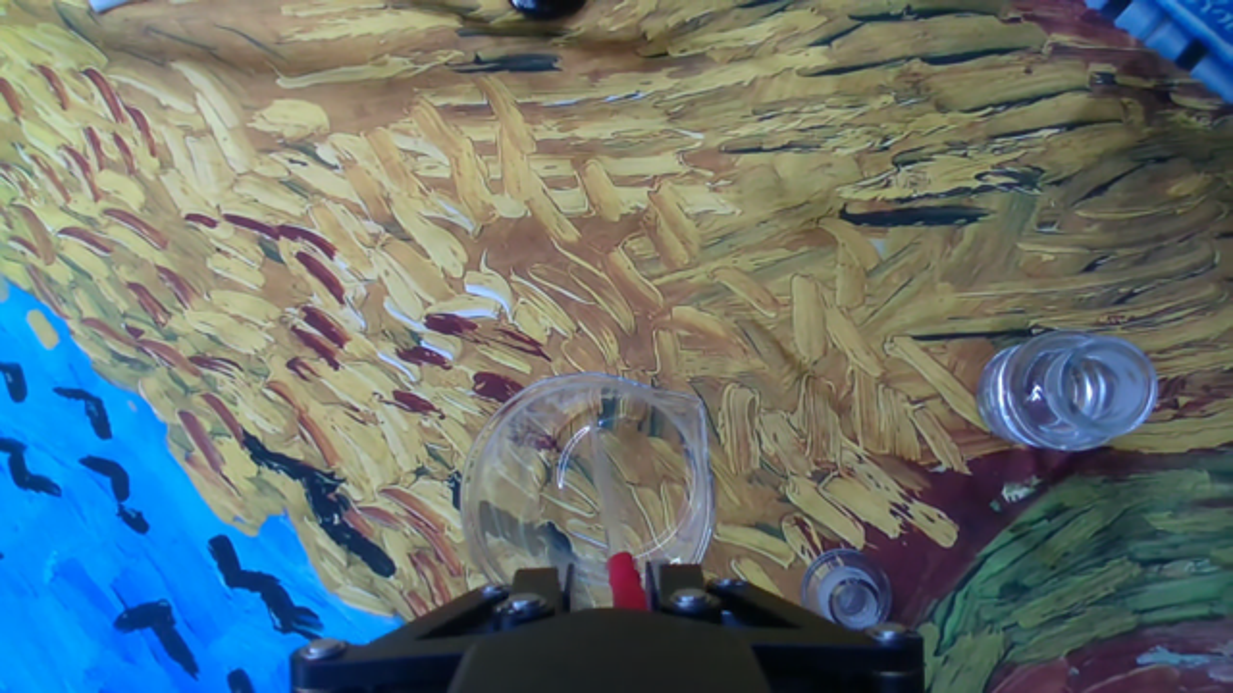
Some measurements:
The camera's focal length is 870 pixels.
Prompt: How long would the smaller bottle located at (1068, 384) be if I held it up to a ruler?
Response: about 6.9 cm

